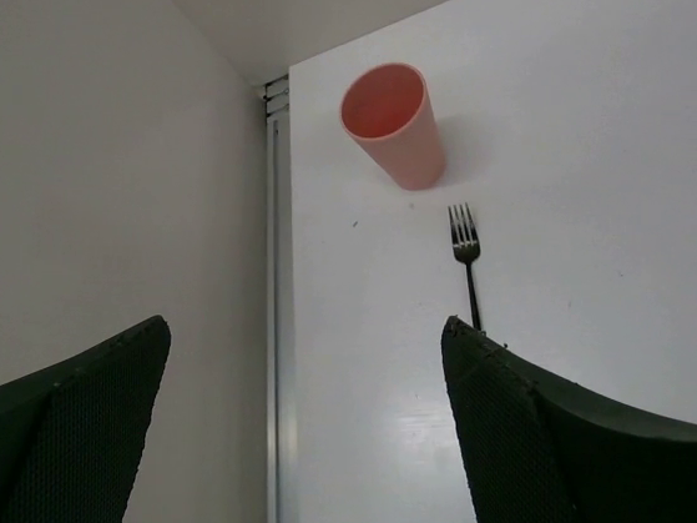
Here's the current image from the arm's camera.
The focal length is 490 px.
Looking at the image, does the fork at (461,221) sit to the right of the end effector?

yes

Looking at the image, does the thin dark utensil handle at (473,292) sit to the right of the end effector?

yes

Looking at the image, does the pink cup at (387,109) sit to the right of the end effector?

yes

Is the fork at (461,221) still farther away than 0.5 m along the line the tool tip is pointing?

no

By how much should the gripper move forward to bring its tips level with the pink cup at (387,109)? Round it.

37 cm more.

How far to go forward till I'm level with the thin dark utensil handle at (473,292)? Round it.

Around 21 cm forward.

